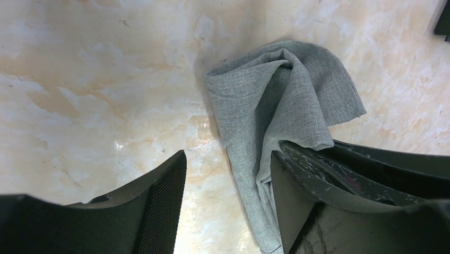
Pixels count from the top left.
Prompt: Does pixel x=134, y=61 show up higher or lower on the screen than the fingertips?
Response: Higher

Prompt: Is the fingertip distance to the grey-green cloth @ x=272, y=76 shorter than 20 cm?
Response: Yes

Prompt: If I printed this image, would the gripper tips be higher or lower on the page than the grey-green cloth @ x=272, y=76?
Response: Lower

